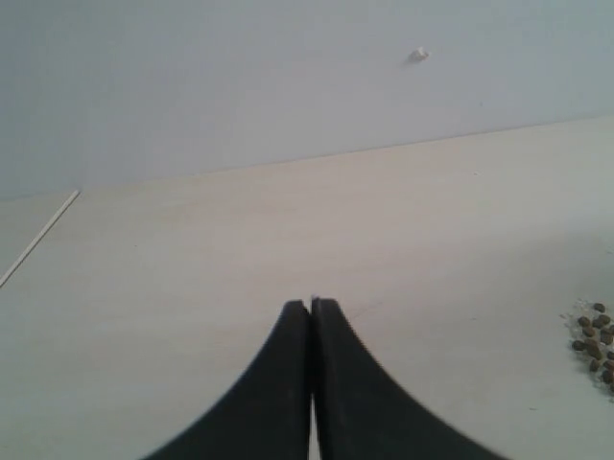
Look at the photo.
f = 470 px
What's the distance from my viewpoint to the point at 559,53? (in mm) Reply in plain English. 636 millimeters, roughly.
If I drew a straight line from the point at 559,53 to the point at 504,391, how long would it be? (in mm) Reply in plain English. Just about 502 millimeters.
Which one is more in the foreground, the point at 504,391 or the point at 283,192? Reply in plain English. Looks like the point at 504,391.
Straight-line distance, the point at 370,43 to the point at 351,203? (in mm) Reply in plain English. Straight line: 224 millimeters.
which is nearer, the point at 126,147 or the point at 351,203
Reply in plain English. The point at 351,203.
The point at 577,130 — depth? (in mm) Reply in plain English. Roughly 652 millimeters from the viewpoint.
